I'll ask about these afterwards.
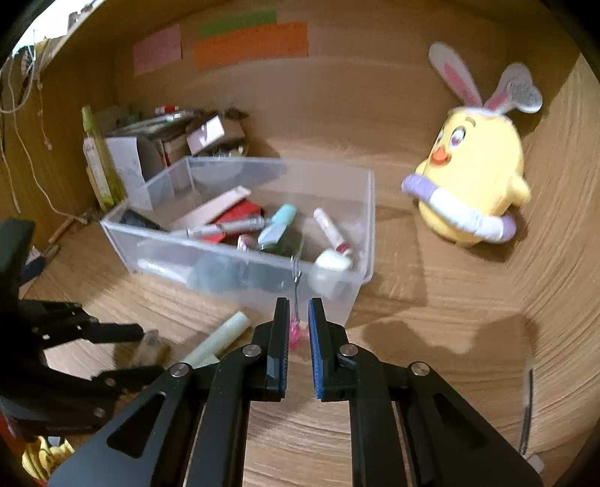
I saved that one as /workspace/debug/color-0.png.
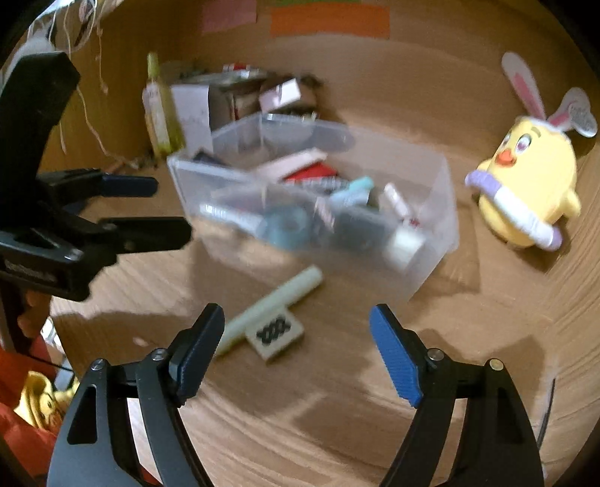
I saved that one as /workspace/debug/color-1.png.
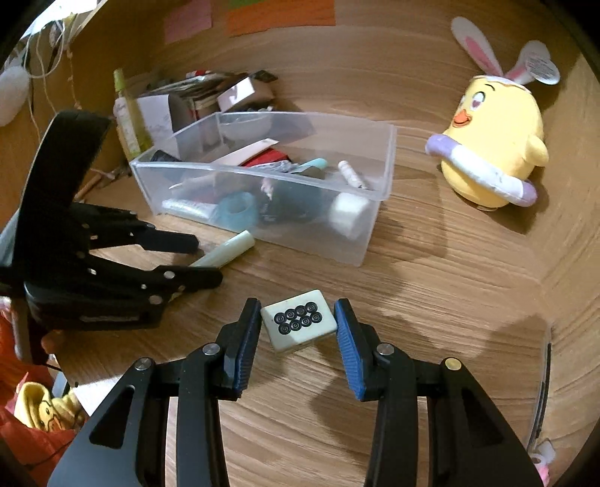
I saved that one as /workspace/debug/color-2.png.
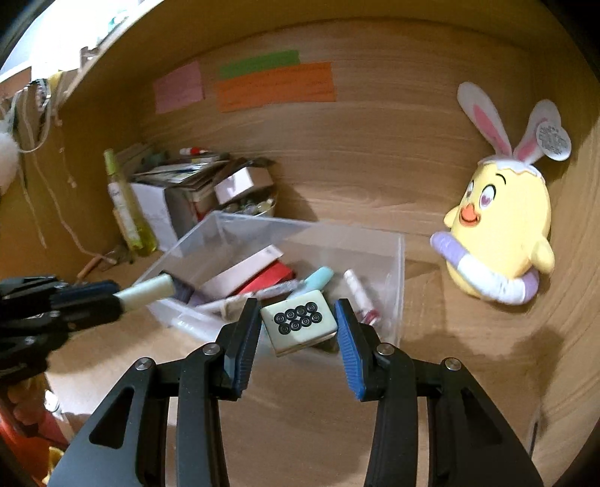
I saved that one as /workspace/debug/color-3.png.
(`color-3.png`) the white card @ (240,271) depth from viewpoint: 281 millimeters.
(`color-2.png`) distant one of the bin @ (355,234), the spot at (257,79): The spot at (257,79).
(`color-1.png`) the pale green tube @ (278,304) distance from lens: 163 millimeters.
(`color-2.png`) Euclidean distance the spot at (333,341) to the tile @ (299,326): 48 millimeters.
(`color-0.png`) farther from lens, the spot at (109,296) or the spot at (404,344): The spot at (109,296).
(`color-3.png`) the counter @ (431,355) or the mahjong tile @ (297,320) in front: The mahjong tile.
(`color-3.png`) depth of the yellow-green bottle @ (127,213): 331 millimeters.
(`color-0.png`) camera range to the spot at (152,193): 240 millimeters.
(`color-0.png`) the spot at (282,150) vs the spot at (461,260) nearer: The spot at (461,260).
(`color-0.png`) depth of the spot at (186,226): 250 millimeters.
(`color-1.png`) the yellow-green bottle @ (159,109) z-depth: 292 millimeters.
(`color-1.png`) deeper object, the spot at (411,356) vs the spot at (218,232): The spot at (218,232).
